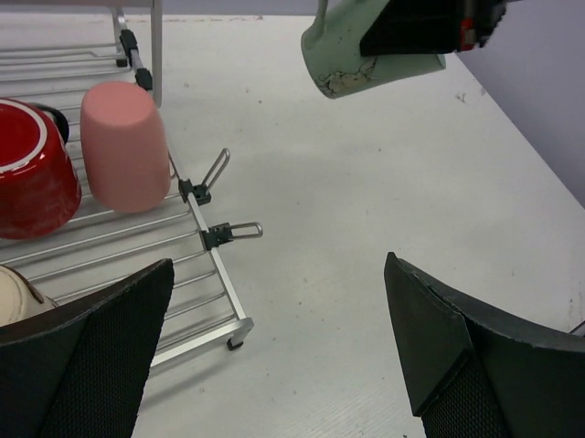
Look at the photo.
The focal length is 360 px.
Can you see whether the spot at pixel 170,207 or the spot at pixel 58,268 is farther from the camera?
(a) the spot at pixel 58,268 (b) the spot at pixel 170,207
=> (b)
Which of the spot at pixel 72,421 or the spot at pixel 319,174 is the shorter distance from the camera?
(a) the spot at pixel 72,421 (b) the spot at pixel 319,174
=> (a)
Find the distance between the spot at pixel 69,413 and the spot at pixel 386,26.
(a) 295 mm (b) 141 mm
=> (a)
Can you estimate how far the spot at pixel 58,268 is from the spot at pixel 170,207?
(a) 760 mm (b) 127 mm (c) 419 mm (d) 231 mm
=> (b)
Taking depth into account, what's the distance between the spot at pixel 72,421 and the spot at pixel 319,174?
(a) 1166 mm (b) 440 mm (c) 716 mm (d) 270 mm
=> (b)
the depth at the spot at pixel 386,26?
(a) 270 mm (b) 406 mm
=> (a)
